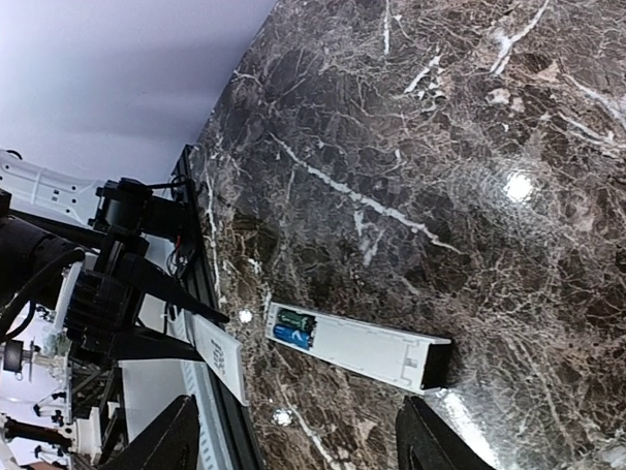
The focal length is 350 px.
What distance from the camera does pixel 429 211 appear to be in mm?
211

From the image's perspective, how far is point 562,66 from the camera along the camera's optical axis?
15.3 centimetres

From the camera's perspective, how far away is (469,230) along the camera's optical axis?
186 millimetres

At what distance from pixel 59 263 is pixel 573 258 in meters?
0.298

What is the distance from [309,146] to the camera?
0.331 meters

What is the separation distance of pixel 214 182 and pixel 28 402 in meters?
3.580

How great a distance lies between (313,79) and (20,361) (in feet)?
12.250

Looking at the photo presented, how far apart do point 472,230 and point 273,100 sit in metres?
0.317

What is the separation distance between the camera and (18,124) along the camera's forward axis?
1.622 ft

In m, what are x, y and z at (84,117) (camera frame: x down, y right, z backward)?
(-0.226, -0.433, -0.550)

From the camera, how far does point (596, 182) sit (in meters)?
0.133

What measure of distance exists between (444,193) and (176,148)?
60.2 cm

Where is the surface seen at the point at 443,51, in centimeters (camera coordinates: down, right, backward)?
(-13.4, 9.7, -22.4)

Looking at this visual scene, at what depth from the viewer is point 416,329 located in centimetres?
19.7

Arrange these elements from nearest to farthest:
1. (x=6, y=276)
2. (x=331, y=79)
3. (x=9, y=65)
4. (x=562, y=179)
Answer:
(x=562, y=179), (x=6, y=276), (x=331, y=79), (x=9, y=65)

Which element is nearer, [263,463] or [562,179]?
[562,179]

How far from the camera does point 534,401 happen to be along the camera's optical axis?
134 millimetres

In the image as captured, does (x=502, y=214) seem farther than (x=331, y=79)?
No

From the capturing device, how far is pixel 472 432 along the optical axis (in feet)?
0.499

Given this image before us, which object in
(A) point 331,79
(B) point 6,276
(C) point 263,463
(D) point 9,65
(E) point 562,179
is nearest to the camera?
(E) point 562,179

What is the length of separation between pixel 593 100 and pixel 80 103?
72.4 cm

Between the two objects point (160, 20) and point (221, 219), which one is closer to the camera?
point (221, 219)

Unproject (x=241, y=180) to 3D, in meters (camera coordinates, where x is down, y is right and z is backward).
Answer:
(-0.068, -0.089, -0.430)
